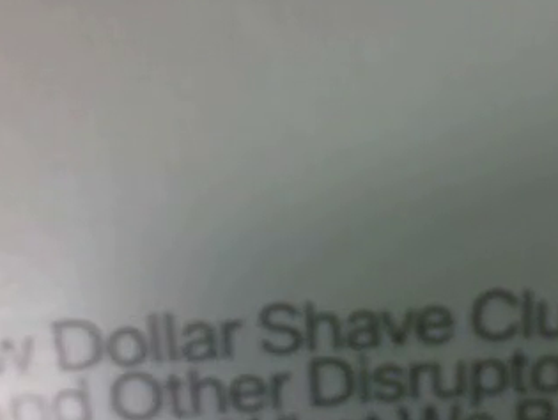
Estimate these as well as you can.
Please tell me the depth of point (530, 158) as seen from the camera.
79 mm.
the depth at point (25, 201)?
79 mm.
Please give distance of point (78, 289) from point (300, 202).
18 mm.
